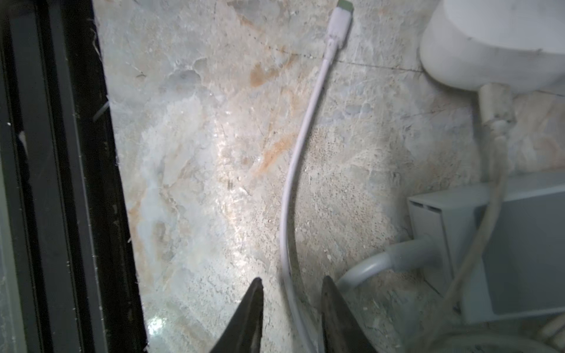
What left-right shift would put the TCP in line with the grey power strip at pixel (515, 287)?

About 85 mm to the right.

